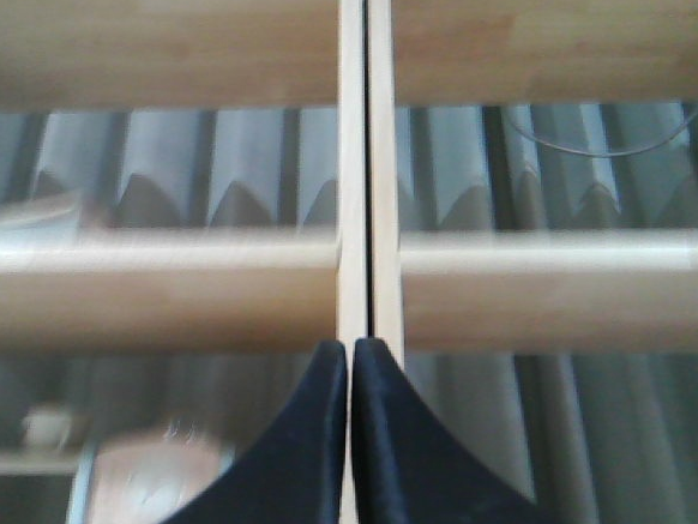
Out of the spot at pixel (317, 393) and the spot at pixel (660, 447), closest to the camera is the spot at pixel (317, 393).
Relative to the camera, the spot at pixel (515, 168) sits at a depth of 83.4 cm.
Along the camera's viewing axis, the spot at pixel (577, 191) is 82.8 cm out.
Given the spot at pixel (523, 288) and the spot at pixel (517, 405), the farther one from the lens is the spot at pixel (517, 405).
